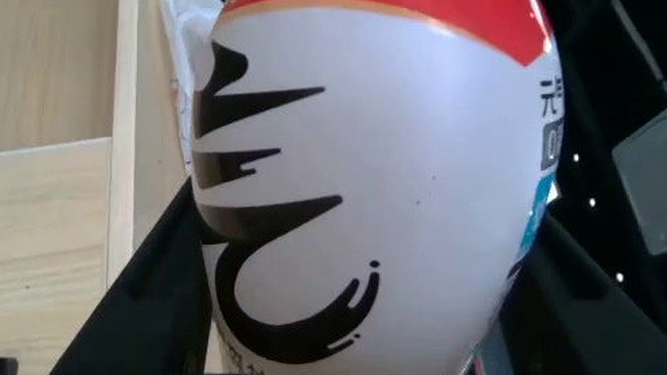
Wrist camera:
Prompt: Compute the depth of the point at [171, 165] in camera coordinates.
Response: about 43.0 cm

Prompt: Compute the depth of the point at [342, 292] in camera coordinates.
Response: about 7.3 cm

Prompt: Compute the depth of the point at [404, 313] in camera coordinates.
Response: about 7.4 cm

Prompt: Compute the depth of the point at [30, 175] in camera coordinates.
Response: about 34.3 cm

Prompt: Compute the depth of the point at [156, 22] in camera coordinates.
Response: about 44.4 cm

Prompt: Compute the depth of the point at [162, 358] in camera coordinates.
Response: about 6.8 cm

